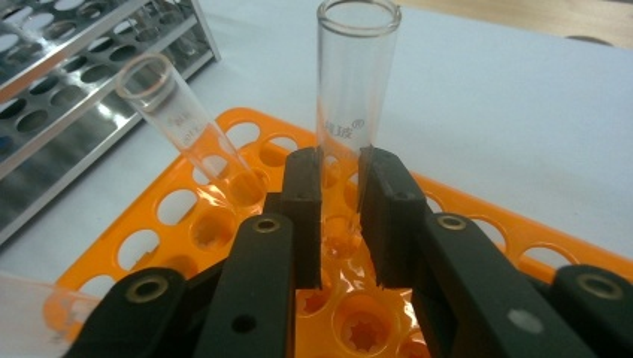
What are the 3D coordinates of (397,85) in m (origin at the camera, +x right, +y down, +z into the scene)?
(0.059, -0.068, 0.232)

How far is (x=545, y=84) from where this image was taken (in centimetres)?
21.6

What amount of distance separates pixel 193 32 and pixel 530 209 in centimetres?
25.9

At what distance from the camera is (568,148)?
18.7 centimetres

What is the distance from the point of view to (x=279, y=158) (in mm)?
149

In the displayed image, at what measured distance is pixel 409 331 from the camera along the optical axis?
102 millimetres

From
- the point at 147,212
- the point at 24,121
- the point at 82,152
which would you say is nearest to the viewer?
the point at 147,212

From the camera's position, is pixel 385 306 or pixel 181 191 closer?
pixel 385 306

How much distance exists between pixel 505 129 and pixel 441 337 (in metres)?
0.178

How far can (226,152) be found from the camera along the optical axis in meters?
0.112

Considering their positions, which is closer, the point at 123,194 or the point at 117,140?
the point at 123,194

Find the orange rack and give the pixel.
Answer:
[521, 239]

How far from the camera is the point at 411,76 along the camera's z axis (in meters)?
0.236

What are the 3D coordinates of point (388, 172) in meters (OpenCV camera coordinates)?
(0.018, -0.002, 0.078)

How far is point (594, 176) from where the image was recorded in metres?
0.175

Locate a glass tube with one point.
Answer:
[353,90]

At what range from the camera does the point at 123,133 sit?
9.01 inches

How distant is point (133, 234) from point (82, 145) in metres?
0.117

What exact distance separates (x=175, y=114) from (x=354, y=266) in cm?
7.4
